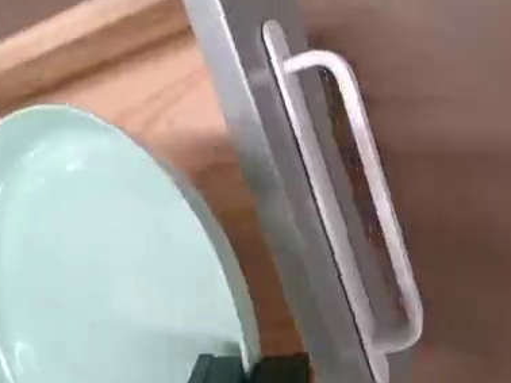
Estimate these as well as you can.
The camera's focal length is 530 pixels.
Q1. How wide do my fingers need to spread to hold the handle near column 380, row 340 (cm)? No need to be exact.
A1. Around 4 centimetres

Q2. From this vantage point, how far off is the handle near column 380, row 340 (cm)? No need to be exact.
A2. Around 29 centimetres

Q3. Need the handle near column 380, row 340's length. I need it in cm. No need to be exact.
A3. Around 17 centimetres

